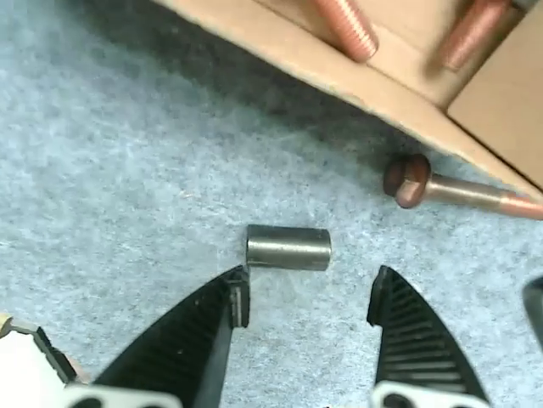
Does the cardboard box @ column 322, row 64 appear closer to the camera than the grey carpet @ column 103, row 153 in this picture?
Yes.

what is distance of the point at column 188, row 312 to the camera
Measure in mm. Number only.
101

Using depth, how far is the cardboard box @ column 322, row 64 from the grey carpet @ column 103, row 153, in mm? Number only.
90

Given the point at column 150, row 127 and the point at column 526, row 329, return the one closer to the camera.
point at column 150, row 127

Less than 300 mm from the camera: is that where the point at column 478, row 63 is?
Yes.

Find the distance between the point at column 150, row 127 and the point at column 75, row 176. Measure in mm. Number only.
37

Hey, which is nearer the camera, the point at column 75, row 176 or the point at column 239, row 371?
point at column 75, row 176

